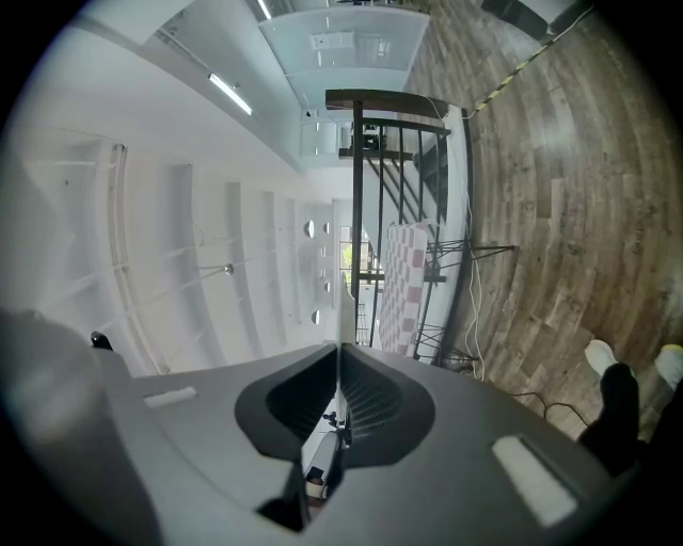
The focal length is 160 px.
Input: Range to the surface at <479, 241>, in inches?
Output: It's 45.0 in away.
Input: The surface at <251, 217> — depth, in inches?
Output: Roughly 159.5 in from the viewpoint.
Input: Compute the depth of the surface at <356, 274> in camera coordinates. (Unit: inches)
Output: About 60.3 in from the camera.
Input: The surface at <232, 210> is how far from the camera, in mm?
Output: Depth: 3408 mm.
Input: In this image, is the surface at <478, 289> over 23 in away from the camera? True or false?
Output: true
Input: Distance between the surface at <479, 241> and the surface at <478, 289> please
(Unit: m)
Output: Roughly 0.412 m.
